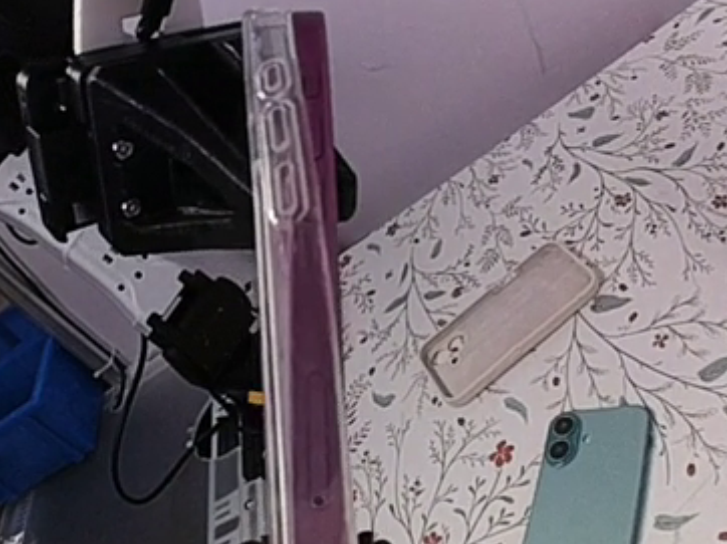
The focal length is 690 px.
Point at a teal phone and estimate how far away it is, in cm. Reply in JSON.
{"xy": [583, 518], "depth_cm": 35.9}
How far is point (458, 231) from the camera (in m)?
0.651
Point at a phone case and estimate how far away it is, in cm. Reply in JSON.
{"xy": [553, 284], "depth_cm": 51.6}
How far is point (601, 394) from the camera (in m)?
0.420
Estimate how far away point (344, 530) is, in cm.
8.1
